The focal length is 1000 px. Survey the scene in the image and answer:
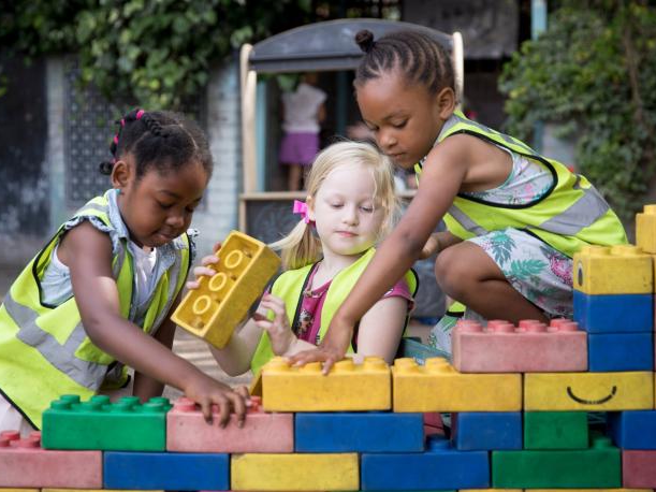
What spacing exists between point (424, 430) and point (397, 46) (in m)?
1.20

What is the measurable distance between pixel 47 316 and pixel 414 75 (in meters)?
1.30

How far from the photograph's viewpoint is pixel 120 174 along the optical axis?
2.94m

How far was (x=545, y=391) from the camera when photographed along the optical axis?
7.57 feet

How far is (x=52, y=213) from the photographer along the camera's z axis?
35.0ft

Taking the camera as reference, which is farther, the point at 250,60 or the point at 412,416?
the point at 250,60

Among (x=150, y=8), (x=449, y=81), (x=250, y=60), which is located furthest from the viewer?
(x=150, y=8)

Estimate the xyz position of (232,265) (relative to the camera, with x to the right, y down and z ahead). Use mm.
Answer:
(-252, 52, 2634)

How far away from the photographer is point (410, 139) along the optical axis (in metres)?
3.01

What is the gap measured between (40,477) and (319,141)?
9.06 metres

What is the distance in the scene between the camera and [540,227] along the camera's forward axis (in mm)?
3191

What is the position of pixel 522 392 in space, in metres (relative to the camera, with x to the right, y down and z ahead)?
(0.45, 0.34, 2.31)

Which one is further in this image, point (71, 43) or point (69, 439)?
point (71, 43)

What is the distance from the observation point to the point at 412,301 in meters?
3.17

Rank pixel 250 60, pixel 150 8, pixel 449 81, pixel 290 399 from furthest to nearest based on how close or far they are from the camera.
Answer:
pixel 150 8 > pixel 250 60 > pixel 449 81 > pixel 290 399

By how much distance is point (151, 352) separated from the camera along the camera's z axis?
98.2 inches

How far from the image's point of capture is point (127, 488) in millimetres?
2305

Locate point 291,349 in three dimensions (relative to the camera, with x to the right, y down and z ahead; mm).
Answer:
(-109, 309, 2977)

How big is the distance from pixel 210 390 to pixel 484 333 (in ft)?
2.14

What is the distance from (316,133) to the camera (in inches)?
415

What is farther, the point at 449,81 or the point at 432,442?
the point at 449,81

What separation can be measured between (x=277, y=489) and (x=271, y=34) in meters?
8.30

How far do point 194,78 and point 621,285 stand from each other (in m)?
7.86
